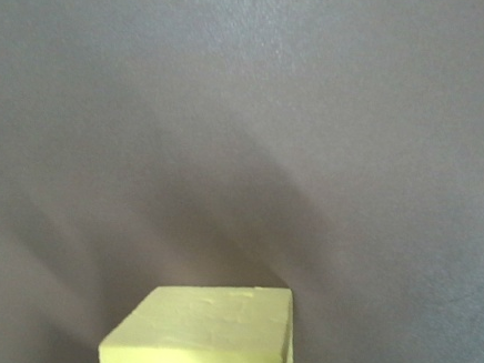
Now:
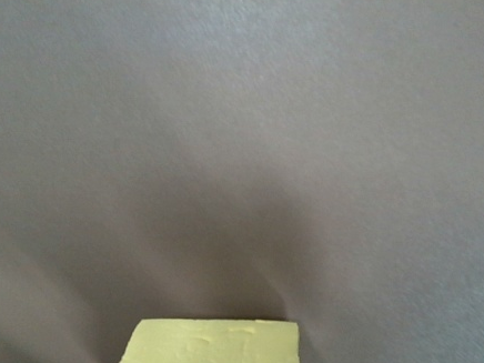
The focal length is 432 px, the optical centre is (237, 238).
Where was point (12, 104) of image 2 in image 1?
[58, 102]
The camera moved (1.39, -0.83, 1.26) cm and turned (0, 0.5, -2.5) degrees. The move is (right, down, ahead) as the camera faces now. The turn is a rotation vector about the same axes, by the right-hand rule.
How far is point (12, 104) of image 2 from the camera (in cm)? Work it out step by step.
Match in image 1: (58, 102)
Lens distortion: small
With the camera's turn undone = (58, 102) rotated by (0, -0.5, 2.5) degrees = (60, 94)
Parallax in x = 60 - 12 = 48 px
Pixels from centre = 60 - 237 = -177 px
Depth = (focal length * move right - pixels from centre * move ahead) / parallax = (432 * 1.39 - (-177) * 1.26) / 48 = (600.48 - (-223.02)) / 48 = 823.5 / 48 = 17.2 cm
